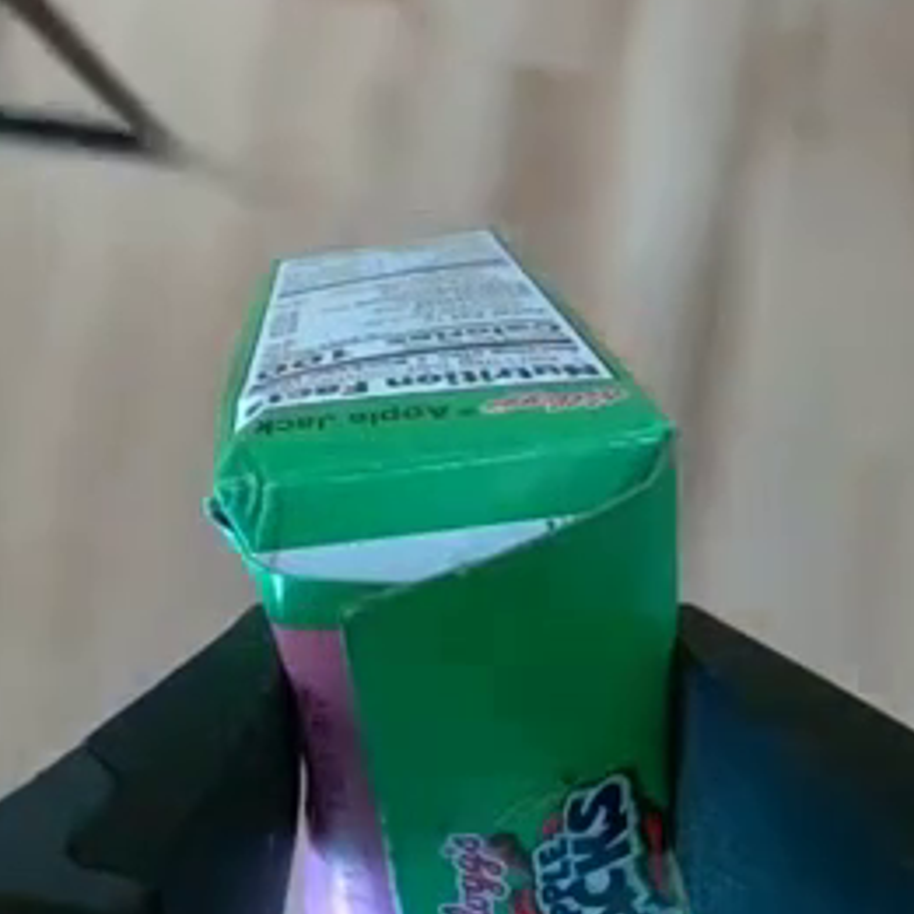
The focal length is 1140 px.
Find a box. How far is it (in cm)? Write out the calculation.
Position in the image: (446, 453)
Edges: (292, 680), (669, 650)
Apparent span = sqrt((669 - 292)^2 + (680 - 650)^2) = 378 px
Real span: about 2.9 cm
Distance from the camera = focal length * real span / apparent span = 1140 * 2.9 / 378 = 8.7 cm
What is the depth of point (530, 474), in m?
0.08
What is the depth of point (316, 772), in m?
0.09
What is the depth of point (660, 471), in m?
0.08
